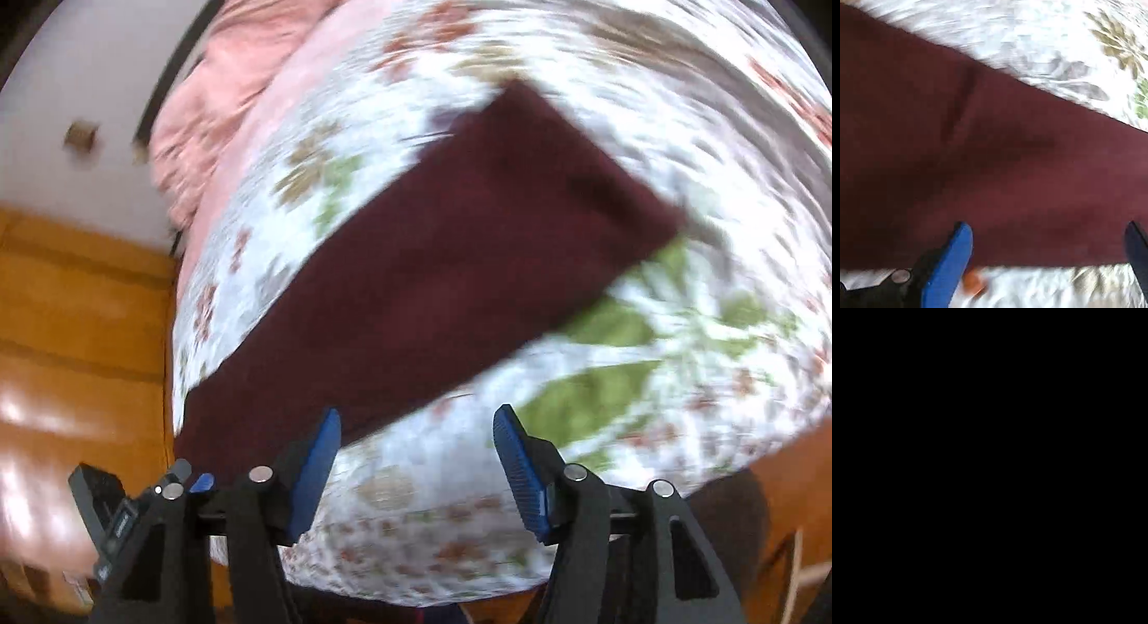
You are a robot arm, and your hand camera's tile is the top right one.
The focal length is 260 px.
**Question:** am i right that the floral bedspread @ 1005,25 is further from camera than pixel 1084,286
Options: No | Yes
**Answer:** Yes

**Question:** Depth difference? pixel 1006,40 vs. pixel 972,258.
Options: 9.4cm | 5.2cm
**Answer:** 9.4cm

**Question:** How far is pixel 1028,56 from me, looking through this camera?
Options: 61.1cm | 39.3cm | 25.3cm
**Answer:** 25.3cm

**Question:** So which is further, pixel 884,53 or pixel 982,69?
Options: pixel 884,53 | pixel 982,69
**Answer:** pixel 982,69

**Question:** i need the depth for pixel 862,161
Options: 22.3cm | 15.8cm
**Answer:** 15.8cm

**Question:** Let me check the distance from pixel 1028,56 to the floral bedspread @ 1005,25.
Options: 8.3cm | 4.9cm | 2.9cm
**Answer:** 4.9cm

